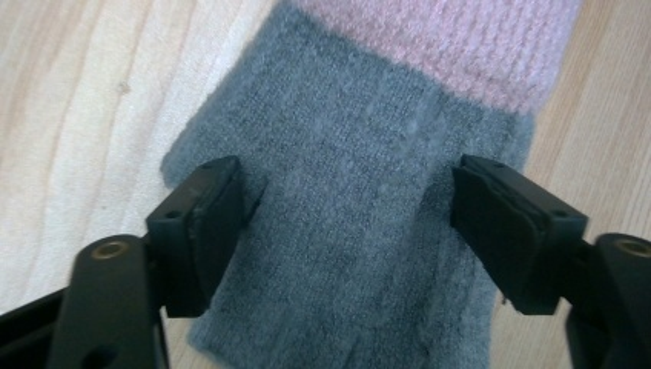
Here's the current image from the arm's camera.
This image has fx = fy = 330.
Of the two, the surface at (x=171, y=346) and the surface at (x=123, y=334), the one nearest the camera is the surface at (x=123, y=334).
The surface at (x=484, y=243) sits 84 mm from the camera.
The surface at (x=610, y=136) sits 126 mm from the camera.
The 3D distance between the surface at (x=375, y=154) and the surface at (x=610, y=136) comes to 98 mm.
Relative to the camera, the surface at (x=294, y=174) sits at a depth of 99 mm.
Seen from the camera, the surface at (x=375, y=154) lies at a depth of 100 mm.
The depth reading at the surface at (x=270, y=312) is 95 mm.
